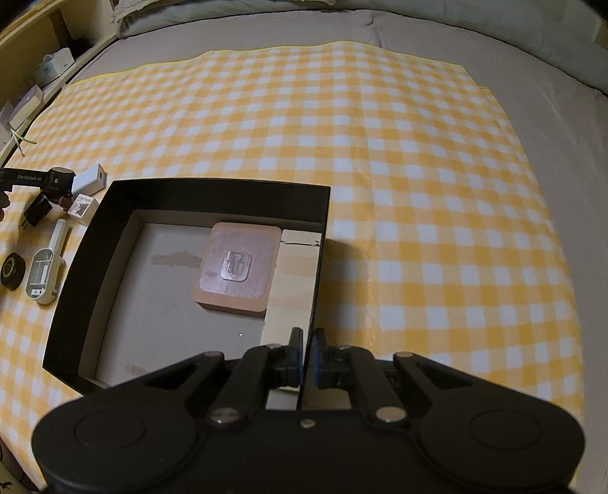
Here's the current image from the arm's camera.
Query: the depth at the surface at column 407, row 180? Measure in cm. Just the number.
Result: 27.4
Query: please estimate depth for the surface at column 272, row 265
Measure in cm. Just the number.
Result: 21.7
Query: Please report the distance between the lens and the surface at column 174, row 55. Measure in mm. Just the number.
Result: 458
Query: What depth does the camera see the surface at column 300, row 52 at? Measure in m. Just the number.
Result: 0.410
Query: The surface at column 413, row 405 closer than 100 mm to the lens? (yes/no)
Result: yes
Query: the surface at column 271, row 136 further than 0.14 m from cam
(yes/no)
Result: yes
